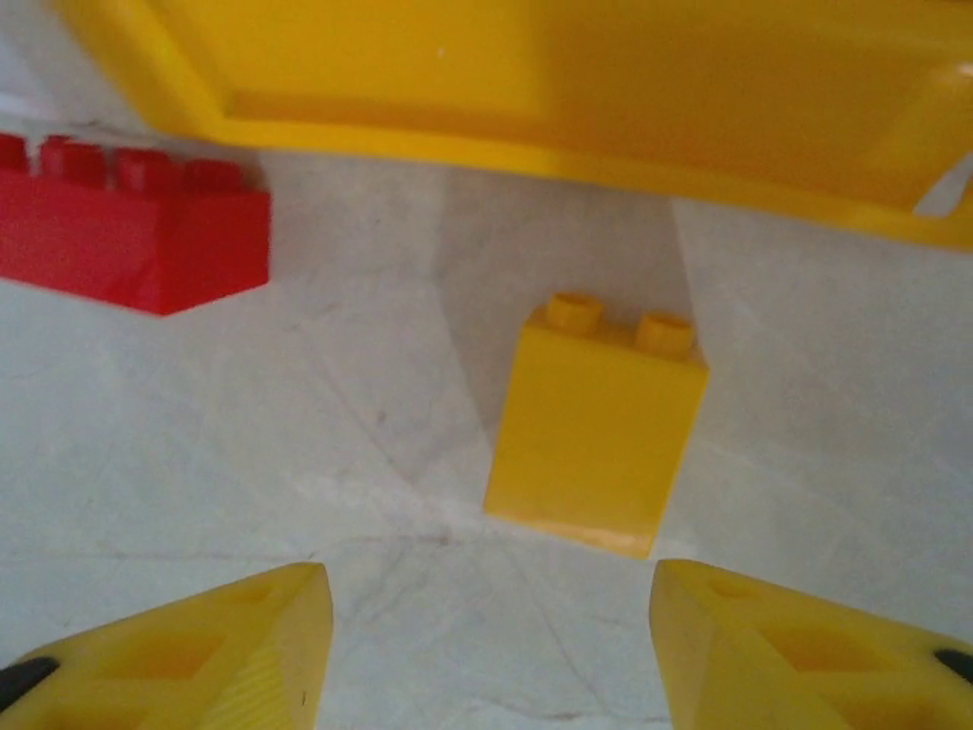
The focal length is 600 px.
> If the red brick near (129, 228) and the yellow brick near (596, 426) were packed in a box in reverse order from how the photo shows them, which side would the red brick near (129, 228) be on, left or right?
Right.
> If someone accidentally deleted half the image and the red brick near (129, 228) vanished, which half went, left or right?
Left.
